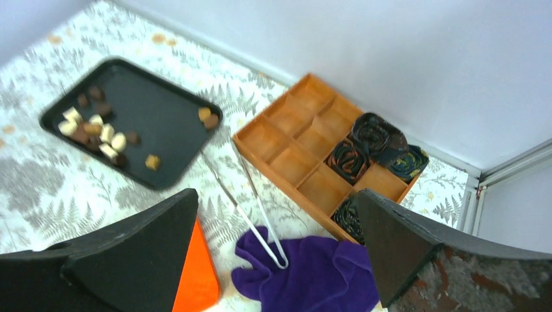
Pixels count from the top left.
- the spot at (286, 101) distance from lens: 66.7 centimeters.
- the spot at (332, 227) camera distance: 53.3 centimeters.
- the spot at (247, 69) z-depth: 73.8 centimeters.
